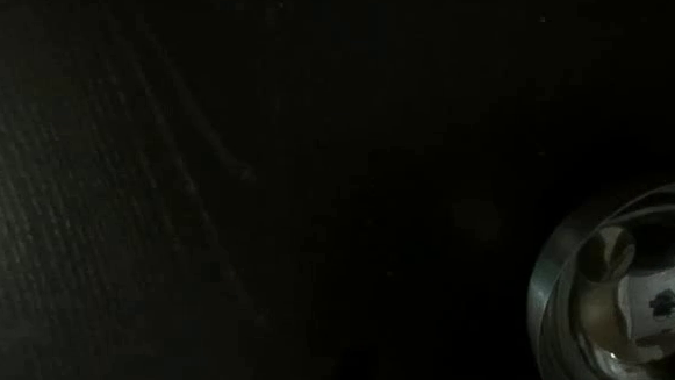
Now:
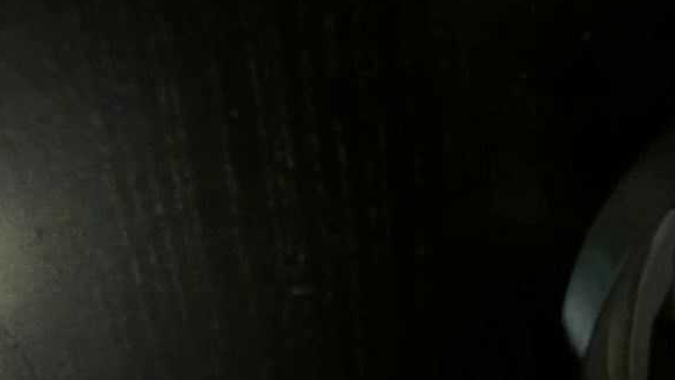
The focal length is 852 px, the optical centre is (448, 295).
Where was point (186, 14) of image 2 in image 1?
[356, 140]
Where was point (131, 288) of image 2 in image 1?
[305, 270]
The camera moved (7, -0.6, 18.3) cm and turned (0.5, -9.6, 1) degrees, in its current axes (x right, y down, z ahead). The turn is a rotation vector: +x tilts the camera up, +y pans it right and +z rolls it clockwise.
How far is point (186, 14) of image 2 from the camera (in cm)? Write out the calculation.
In image 1: (356, 140)
Lens distortion: small
Corrected for the turn = (356, 140) rotated by (-0.5, 9.6, -1) degrees = (497, 149)
Disparity in x = 497 − 186 = 311 px
Pixels from centre = 497 − 448 = 49 px
Depth = (focal length × move right − pixels from centre × move ahead) ÷ disparity = (852 × 7 − 49 × 18.3) ÷ 311 = (5964 − 896.7) ÷ 311 = 5067.3 ÷ 311 = 16.3 cm
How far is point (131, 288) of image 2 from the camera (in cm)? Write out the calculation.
In image 1: (305, 270)
Lens distortion: small
Corrected for the turn = (305, 270) rotated by (-0.5, 9.6, -1) degrees = (449, 279)
Disparity in x = 449 − 131 = 318 px
Pixels from centre = 449 − 448 = 1 px
Depth = (focal length × move right − pixels from centre × move ahead) ÷ disparity = (852 × 7 − 1 × 18.3) ÷ 318 = (5964 − 18.3) ÷ 318 = 5945.7 ÷ 318 = 18.7 cm
